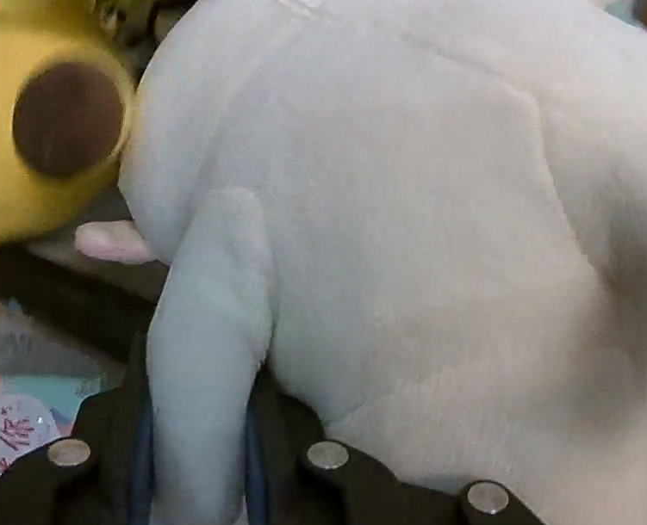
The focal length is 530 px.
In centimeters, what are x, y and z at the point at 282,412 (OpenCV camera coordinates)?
(-0.7, 2.7, 9.4)

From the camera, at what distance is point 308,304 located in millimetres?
96

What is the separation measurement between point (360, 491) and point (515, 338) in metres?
0.034

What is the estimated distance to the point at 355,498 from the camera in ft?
0.236

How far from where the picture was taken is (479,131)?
0.281 ft

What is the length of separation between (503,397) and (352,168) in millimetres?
48

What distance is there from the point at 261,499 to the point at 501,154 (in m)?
0.066

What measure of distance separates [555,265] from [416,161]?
0.030 meters

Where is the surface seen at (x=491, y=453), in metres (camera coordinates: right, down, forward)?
(0.029, 0.032, 0.082)

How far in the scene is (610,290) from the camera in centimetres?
8.0

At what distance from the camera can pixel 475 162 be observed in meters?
0.086

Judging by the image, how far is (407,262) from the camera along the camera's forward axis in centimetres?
8.8

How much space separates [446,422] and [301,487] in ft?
0.084

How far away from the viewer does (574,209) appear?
0.265 feet

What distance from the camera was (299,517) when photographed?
2.86 inches

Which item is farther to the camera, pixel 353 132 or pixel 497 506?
pixel 353 132

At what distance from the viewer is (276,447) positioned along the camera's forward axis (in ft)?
0.278

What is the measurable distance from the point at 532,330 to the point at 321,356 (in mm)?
37

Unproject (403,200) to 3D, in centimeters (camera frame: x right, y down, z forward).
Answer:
(1.4, -1.0, 8.9)

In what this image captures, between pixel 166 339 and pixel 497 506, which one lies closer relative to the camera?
pixel 497 506
